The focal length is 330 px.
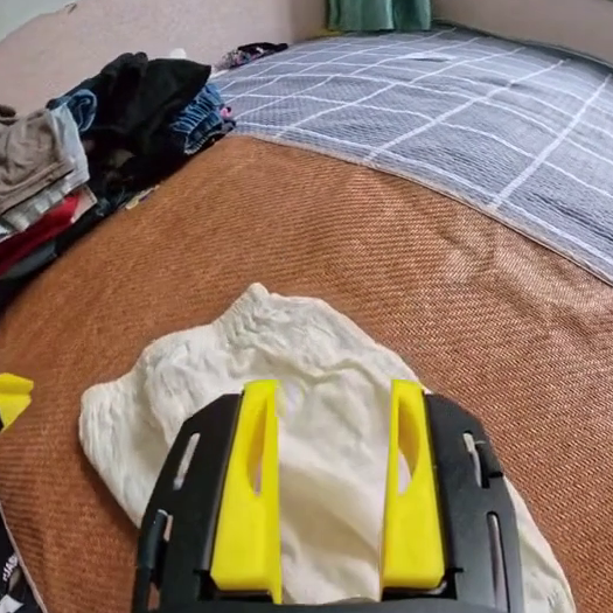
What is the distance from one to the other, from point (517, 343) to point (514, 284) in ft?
0.254

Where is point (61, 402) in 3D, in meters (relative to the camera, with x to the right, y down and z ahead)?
(-0.311, 0.099, 0.341)

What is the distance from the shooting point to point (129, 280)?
445mm

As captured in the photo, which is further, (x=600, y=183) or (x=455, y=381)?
(x=600, y=183)

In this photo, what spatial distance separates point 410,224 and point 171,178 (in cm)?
47.3

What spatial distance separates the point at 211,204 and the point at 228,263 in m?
0.152

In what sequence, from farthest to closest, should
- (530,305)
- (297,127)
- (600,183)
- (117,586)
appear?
(297,127) → (600,183) → (530,305) → (117,586)

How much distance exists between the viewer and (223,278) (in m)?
0.399

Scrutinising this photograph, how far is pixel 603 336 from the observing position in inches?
9.96

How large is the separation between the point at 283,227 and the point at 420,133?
0.332 metres

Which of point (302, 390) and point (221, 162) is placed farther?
point (221, 162)

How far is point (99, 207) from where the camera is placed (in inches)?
22.76

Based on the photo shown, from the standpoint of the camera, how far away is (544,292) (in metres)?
0.301

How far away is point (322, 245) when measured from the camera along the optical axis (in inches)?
15.65

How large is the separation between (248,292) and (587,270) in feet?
1.296

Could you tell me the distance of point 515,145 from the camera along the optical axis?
1.643 ft

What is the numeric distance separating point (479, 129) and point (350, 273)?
0.457 m

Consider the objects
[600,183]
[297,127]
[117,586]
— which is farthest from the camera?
[297,127]

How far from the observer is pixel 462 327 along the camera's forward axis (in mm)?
295

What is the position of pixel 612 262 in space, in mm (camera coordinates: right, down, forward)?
(381, -83, 309)

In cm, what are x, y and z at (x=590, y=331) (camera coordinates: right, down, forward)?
(29.1, 0.8, 26.1)

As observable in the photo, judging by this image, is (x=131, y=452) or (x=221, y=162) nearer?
(x=131, y=452)

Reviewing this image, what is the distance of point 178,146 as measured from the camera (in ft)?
2.006
